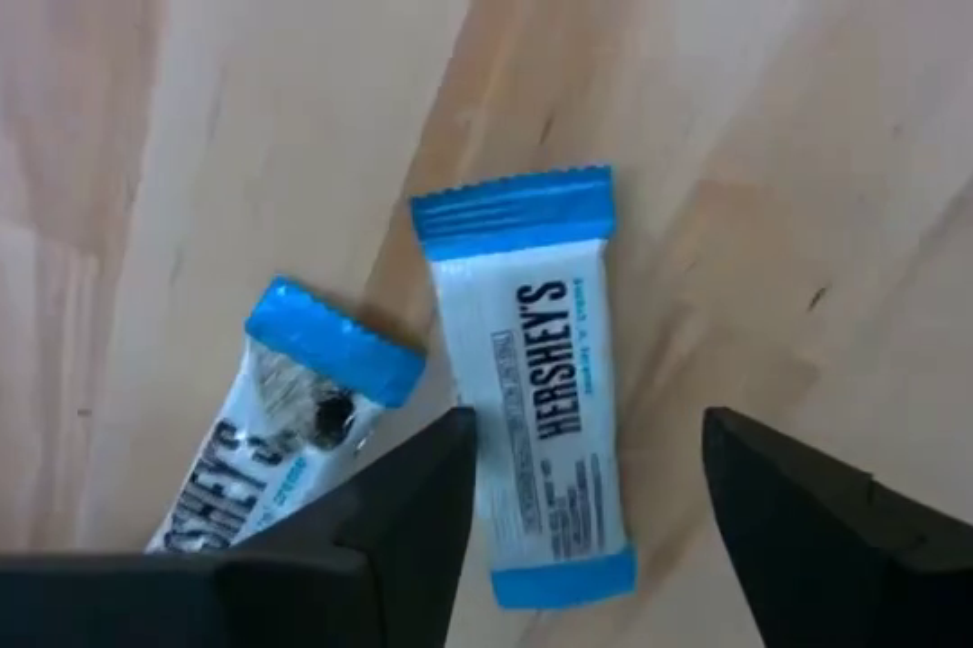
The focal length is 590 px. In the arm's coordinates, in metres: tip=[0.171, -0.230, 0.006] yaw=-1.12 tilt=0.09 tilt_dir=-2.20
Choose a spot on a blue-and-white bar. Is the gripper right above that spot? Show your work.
Blue-and-white bar: pixel (545, 387)
Spot straight below the gripper: (589, 418)
Gap right in the picture: about -0.009 m
Gap up in the picture: about 0.007 m
Picture right, in the arm's axes = (cos(yaw), sin(yaw)) = (cos(-1.12), sin(-1.12)) = (0.436, -0.900)
Picture up, in the arm's axes = (-sin(yaw), cos(yaw)) = (0.900, 0.436)
Move = gap right * picture right + gap up * picture up = -0.009 * (0.436, -0.900) + 0.007 * (0.900, 0.436) = (0.002, 0.011) m
Target = tip + move = (0.171, -0.230) + (0.002, 0.011) = (0.173, -0.219) m
Length of the move = sqrt(0.002^2 + 0.011^2) = 0.011 m
Lined up (within 0.02 m)? 0.011 < 0.02, so yes
